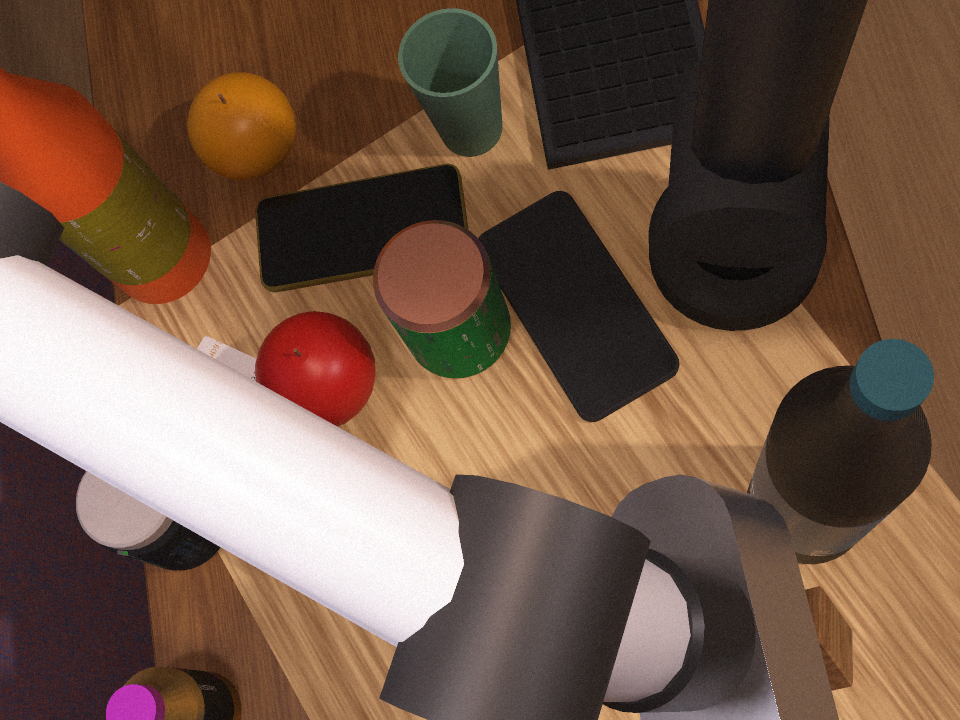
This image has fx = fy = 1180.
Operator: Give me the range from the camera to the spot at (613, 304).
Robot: Around 31.7 inches.
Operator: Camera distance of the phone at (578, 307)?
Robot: 31.8 inches, roughly.
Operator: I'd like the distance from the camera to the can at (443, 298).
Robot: Somewhere near 28.1 inches.
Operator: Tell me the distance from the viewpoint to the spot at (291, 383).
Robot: The depth is 29.7 inches.
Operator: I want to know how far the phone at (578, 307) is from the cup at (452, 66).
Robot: My estimate is 7.6 inches.
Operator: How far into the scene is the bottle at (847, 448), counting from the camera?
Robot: Somewhere near 20.9 inches.
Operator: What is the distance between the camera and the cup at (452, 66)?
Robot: Looks like 32.7 inches.
